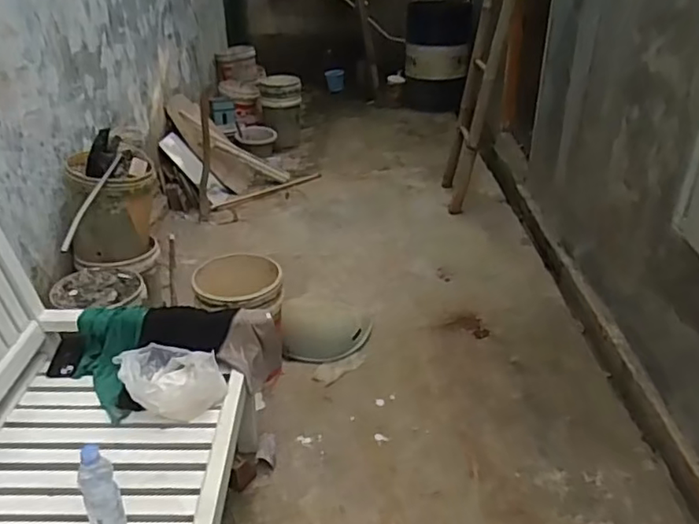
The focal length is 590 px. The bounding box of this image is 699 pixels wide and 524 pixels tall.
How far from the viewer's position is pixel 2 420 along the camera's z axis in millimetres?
1588

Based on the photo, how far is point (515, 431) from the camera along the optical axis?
2080 mm

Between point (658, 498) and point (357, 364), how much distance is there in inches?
46.22

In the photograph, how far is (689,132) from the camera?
7.068 feet

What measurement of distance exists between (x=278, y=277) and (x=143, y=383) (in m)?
0.792

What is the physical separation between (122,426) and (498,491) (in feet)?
3.968

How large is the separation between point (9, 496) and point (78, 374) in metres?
0.414

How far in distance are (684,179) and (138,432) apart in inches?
80.29

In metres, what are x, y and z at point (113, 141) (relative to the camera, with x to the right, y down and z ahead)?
(-0.953, -0.488, 2.397)

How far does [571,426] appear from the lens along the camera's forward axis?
2026mm

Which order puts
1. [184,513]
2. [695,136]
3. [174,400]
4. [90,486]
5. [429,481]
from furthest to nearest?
[695,136] → [429,481] → [174,400] → [184,513] → [90,486]

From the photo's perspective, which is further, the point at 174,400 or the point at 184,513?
the point at 174,400

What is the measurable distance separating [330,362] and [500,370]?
708 millimetres

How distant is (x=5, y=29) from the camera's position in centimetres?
211.1

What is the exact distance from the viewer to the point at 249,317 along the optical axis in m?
1.747

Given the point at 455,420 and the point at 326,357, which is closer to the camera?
the point at 455,420

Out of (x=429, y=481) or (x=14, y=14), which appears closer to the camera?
(x=429, y=481)

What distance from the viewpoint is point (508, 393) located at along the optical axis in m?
2.363

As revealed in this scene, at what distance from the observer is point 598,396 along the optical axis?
2235 millimetres

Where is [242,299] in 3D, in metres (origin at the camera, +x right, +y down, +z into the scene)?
(-0.382, 0.134, 2.105)

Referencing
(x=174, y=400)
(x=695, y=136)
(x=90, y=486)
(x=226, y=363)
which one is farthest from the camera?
(x=695, y=136)

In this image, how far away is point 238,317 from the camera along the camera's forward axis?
1753 millimetres

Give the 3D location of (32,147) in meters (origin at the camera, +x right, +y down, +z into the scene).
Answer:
(-1.212, -0.437, 2.267)
